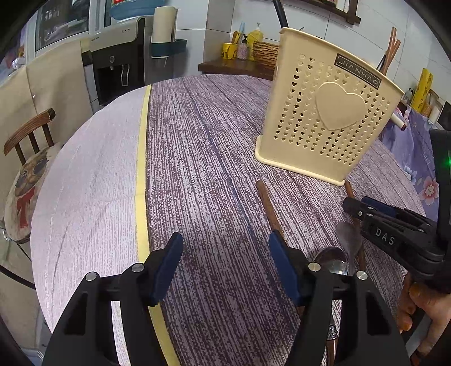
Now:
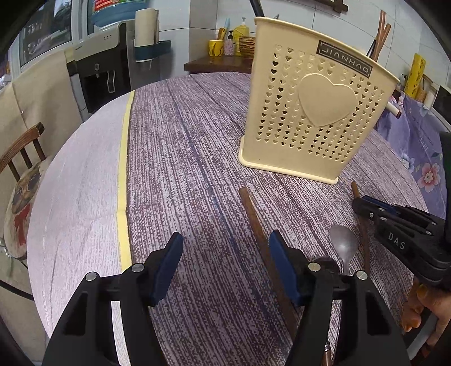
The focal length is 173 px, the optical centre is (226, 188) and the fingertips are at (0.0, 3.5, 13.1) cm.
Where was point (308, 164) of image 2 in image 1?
[319, 165]
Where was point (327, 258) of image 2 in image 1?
[335, 250]
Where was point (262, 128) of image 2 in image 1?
[280, 127]
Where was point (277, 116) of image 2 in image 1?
[295, 118]
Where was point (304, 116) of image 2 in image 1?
[318, 120]
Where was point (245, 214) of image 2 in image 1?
[261, 205]
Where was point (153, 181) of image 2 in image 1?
[173, 168]
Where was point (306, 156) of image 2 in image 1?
[318, 157]
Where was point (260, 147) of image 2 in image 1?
[276, 145]
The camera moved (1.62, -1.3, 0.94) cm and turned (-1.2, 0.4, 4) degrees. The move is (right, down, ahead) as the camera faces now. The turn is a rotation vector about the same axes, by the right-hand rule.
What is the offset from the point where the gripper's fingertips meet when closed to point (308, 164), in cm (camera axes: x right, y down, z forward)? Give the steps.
Same point in image 1: (319, 165)
Lens distortion: too large to triangulate
Depth ≈ 17.5 cm
Right of the camera ≈ 9.1 cm
Down from the camera ≈ -2.7 cm
From the fingertips = (right, down, depth) - fingertips = (9.1, -2.7, 17.5) - (0.0, 3.5, 13.1) = (9.1, -6.2, 4.4) cm
Would the fingertips close on that exact spot? no
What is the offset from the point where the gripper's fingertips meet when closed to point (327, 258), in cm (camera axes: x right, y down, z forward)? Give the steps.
Same point in image 1: (335, 250)
Lens distortion: too large to triangulate
Depth ≈ 11.8 cm
Right of the camera ≈ 8.4 cm
Down from the camera ≈ 5.8 cm
From the fingertips = (right, down, depth) - fingertips = (8.4, 5.8, 11.8) - (0.0, 3.5, 13.1) = (8.4, 2.3, -1.3) cm
Would the fingertips close on that exact spot? no
